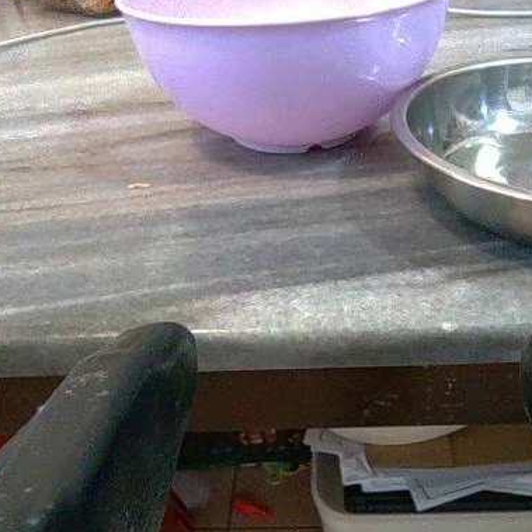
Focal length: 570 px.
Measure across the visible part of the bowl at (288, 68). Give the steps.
Actual size ≈ 11.4 cm
Edges: (148, 68), (424, 68)
Size in the image = 424 - 148 = 276 px
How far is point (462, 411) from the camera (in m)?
0.189
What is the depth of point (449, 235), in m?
0.204
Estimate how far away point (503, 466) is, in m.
0.605
